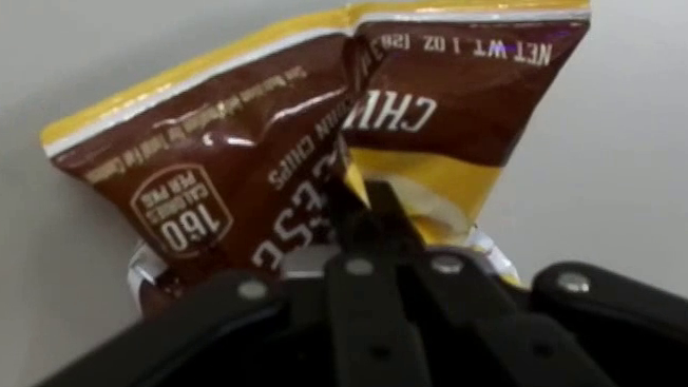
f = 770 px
From the viewpoint of this photo, pixel (15,15) is 16.3 centimeters away.
Along the camera's viewing axis, the folded packet at pixel (213,169) is 15.5 centimeters out.
The distance between the lens and pixel (588,173) is 23.3 centimeters.
Pixel (661,57) lies at roughly 23.1 centimeters from the camera.
In camera coordinates, pixel (342,34) has a depth of 15.8 centimeters.
Pixel (607,214) has a depth from the camera of 23.9 centimeters.
As far as I can tell, pixel (593,30) is 22.0 centimeters from the camera.
Pixel (632,196) appears at a camera distance of 24.1 centimeters.
